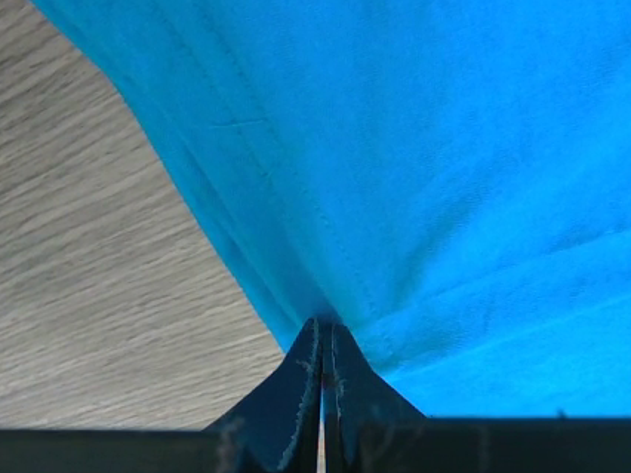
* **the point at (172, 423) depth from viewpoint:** 18.7 cm
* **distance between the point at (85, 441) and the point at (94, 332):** 14.6 cm
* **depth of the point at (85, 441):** 3.4 cm
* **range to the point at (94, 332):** 17.0 cm
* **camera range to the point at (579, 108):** 11.6 cm
